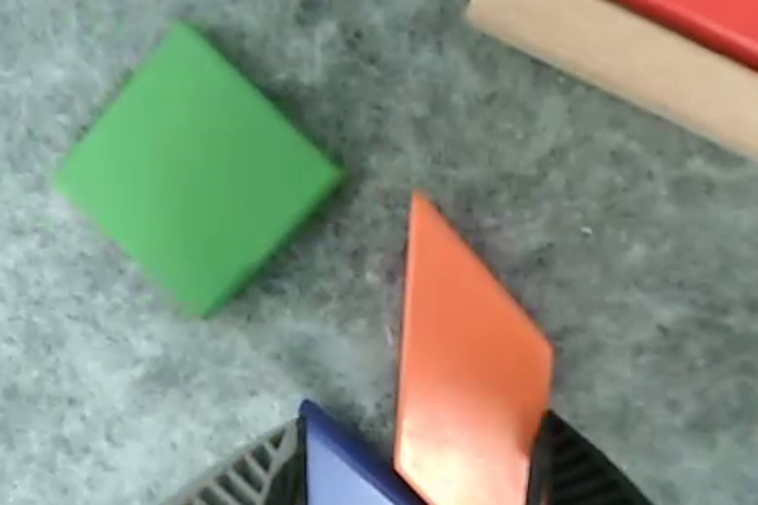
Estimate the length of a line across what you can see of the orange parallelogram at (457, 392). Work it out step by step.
True size ≈ 2.5 cm
Edges: (398, 389), (549, 399)
Size in the image = sqrt((549 - 398)^2 + (399 - 389)^2) = 151 px
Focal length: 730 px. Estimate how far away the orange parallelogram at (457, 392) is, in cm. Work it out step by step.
Depth = focal length * true size / size in the image = 730 * 2.5 / 151 = 12.1 cm
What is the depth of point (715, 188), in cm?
11.8
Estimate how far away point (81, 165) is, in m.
0.119
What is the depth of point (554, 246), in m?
0.124
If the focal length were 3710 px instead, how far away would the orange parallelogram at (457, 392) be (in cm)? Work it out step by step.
Depth = focal length * true size / size in the image = 3710 * 2.5 / 151 = 61.4 cm
